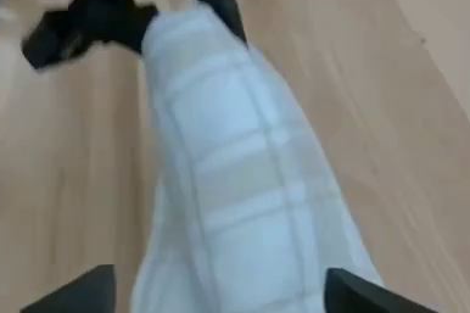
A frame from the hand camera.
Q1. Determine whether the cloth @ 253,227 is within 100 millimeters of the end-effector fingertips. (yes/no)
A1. Yes

